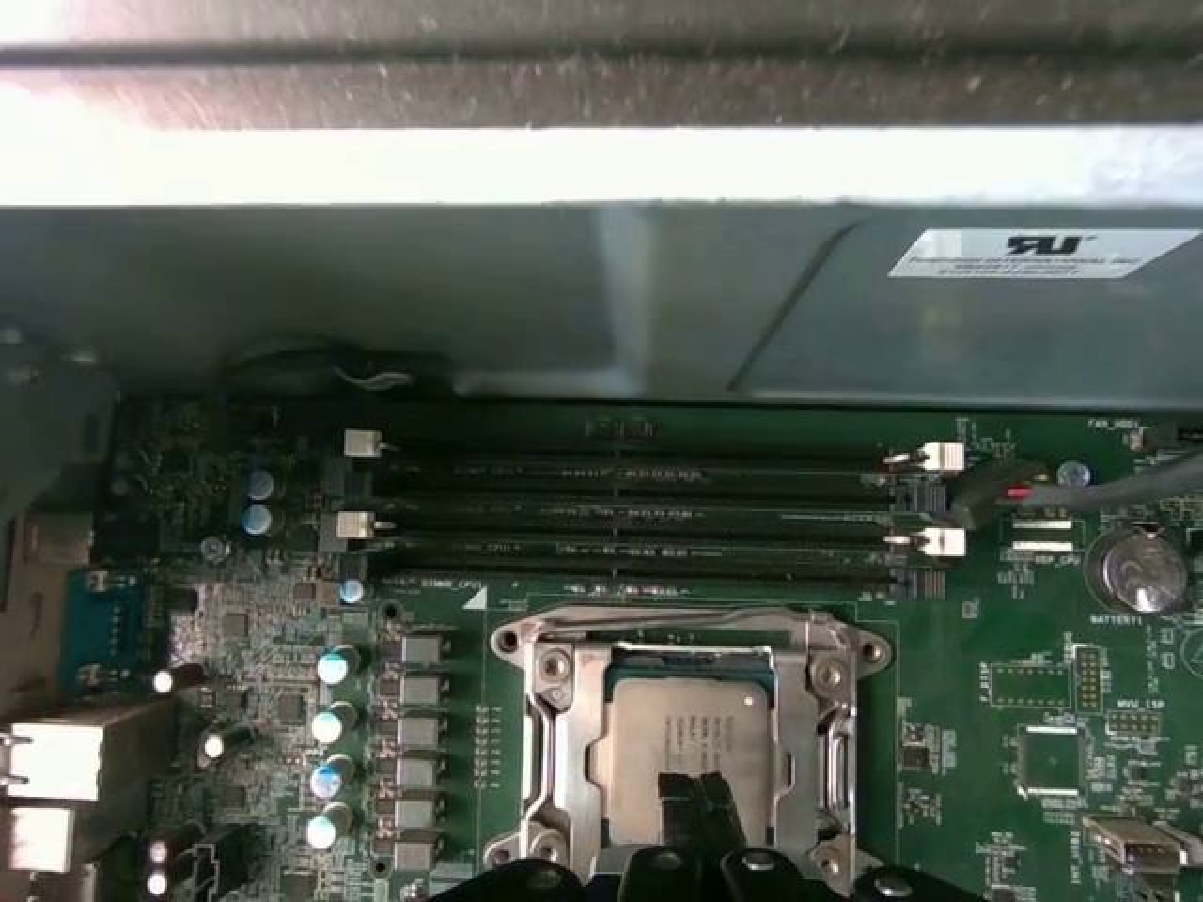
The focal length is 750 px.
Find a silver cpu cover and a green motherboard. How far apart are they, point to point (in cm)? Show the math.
Silver cpu cover: at (741, 696), depth ~ 18.3 cm
Green motherboard: at (273, 534), depth ~ 20.0 cm
Gap in the image plane ~ 12.9 cm
Depth gap = 20.0 - 18.3 = 1.7 cm
Straight-line distance = sqrt(gap in the image plane**2 + depth gap**2) = sqrt(12.9**2 + 1.7**2) = 13.0 cm
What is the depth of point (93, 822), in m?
0.177
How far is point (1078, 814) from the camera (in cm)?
18.5
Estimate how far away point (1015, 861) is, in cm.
18.5
